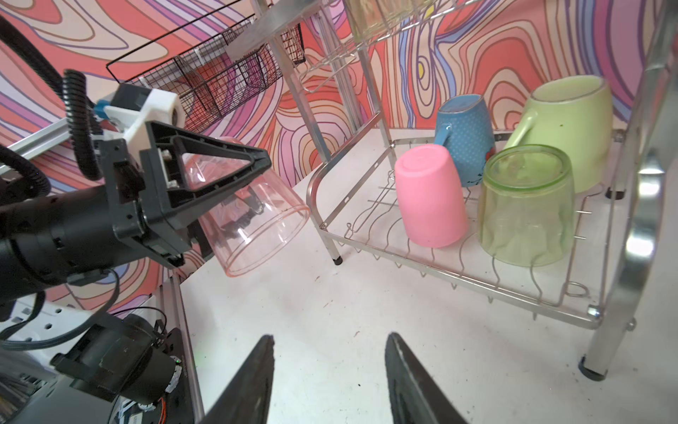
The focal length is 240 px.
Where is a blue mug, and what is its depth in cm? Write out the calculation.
Location: (463, 137)
Edges: (454, 97), (474, 185)
Size in pixels = √((474 − 454)² + (185 − 97)²) = 90 px
Physical size ≈ 12.0 cm
Depth = focal length × physical size ÷ size in pixels = 240 × 12.0 ÷ 90 = 32.0 cm
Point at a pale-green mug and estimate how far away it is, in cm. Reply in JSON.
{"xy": [572, 124], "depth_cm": 23.7}
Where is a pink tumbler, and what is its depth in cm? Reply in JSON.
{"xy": [429, 194], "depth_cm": 25.8}
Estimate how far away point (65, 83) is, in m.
0.147
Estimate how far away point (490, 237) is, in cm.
25.1
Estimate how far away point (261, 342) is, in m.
0.088
